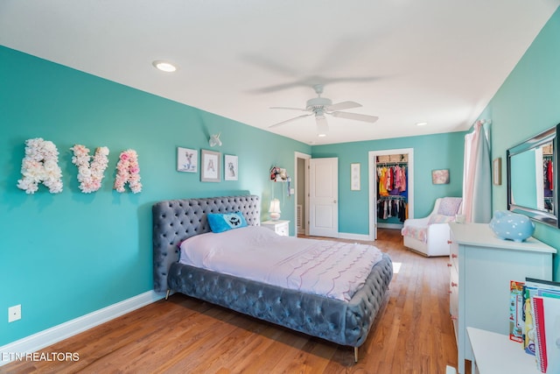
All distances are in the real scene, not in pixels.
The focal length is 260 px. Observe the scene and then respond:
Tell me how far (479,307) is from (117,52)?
333 cm

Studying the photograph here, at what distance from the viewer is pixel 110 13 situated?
1624 millimetres

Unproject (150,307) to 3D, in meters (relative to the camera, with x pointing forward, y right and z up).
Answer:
(2.92, -1.45, -1.36)

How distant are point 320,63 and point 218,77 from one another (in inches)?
39.8

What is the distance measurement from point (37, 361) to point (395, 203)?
24.6 feet

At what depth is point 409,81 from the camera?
2650 millimetres

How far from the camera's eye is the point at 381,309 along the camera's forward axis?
2.82 metres

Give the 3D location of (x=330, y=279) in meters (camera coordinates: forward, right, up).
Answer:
(2.15, 0.42, -0.77)

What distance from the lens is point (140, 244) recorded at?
9.65ft

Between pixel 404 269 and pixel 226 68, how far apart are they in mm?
3830

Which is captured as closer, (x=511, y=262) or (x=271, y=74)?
(x=511, y=262)

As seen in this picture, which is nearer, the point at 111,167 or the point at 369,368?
the point at 369,368

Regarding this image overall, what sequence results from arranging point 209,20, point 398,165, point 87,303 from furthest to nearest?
point 398,165 → point 87,303 → point 209,20

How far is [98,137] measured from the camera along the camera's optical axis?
2.56 meters

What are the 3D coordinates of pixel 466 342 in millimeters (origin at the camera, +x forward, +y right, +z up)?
(1861, 1340, -1111)

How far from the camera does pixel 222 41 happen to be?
193cm

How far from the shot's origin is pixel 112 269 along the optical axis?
268cm

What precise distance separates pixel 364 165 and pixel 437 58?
405 cm

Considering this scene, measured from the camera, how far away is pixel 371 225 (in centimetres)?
609

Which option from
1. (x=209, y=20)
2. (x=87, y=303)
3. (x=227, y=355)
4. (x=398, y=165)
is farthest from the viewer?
(x=398, y=165)

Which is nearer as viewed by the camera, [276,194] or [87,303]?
[87,303]

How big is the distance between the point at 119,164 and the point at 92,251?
2.93 feet

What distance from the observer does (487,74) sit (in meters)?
2.48
